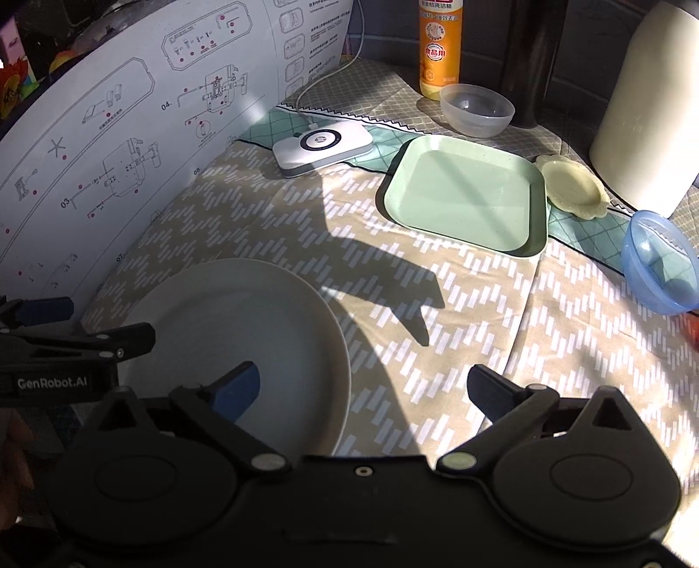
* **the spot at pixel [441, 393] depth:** 7.5 inches.
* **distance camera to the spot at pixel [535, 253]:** 9.3 inches.
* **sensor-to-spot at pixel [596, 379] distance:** 7.3 inches.
